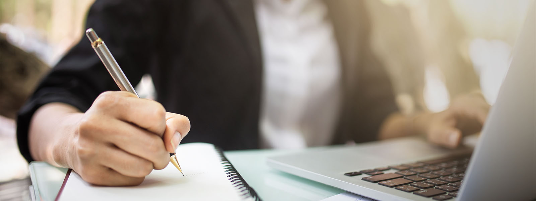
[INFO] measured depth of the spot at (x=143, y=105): 23 cm
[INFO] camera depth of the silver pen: 26 cm
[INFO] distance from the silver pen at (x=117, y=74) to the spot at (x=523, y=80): 28 cm
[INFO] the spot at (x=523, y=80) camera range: 23 cm
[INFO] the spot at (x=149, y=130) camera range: 24 cm
